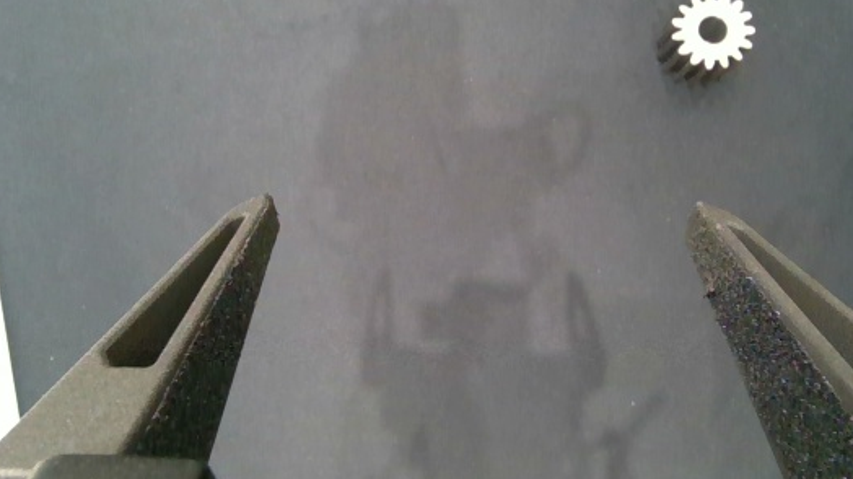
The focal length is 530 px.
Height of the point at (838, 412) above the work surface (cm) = 22.2
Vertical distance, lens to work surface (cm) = 30.1
